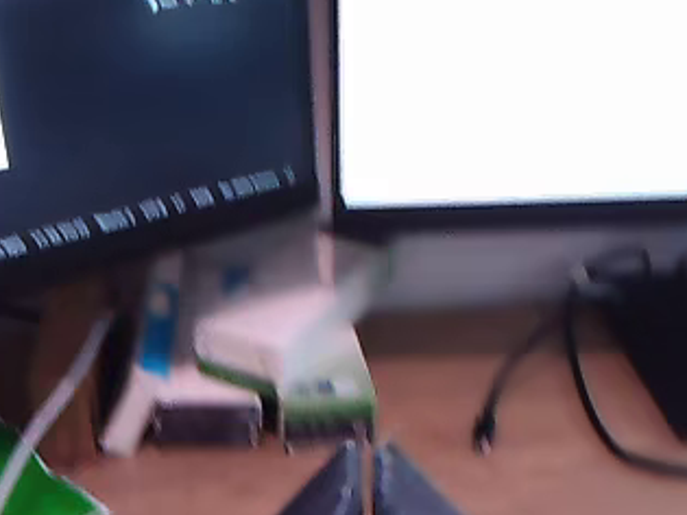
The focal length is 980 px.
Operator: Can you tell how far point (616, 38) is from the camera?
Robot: 46.4 centimeters.
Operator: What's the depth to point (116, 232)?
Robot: 43.0 centimeters.
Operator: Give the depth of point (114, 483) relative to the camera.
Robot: 48.6 centimeters.
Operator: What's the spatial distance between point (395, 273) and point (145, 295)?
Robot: 17.2 centimeters.
